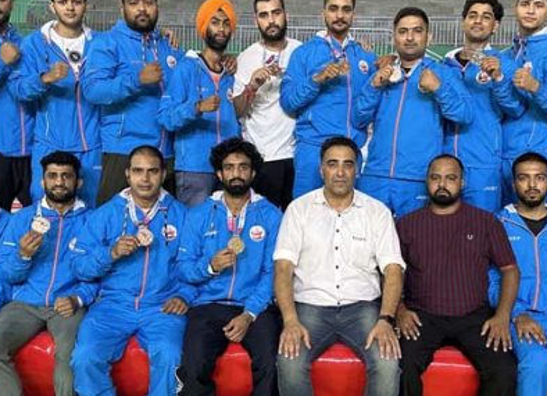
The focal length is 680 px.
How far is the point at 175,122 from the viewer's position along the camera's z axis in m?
4.32

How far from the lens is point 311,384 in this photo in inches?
137

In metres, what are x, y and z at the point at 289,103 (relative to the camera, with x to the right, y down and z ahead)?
(0.11, -0.62, 4.49)

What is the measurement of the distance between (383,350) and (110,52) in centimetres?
255

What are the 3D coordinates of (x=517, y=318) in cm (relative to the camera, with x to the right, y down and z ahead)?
(131, 65, 357)

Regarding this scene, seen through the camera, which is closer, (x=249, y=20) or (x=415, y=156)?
(x=415, y=156)

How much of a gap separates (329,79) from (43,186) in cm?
189

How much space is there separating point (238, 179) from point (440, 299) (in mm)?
1317

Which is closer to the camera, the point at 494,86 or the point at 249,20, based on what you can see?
the point at 494,86

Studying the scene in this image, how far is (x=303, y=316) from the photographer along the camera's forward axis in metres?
3.63

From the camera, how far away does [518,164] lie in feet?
12.4

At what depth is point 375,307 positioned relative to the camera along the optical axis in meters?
3.64

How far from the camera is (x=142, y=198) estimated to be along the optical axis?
391cm

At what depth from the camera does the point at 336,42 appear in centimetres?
450

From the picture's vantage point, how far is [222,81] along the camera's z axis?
458cm

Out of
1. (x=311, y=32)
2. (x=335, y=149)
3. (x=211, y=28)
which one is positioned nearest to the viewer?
(x=335, y=149)

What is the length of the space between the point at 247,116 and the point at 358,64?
88cm

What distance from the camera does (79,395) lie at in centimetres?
351

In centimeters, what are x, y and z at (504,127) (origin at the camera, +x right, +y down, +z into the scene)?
(151, -46, 435)

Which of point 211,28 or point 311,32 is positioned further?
point 311,32

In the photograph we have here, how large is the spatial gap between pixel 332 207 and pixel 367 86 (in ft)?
3.01

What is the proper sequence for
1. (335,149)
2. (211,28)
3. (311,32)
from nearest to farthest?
1. (335,149)
2. (211,28)
3. (311,32)

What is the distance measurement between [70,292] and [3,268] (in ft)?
1.24
